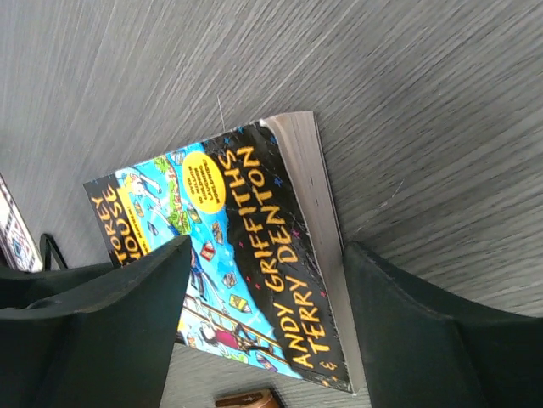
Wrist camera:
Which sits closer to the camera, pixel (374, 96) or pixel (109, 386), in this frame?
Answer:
pixel (109, 386)
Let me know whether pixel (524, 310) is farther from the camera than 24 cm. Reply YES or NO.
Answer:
NO
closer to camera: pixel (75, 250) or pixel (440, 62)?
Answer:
pixel (440, 62)
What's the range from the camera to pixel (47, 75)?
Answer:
30.4 cm
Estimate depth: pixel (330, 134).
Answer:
14.6 cm
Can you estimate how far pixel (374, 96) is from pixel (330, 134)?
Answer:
2.4 cm
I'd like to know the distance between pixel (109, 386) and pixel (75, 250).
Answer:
33.7 cm
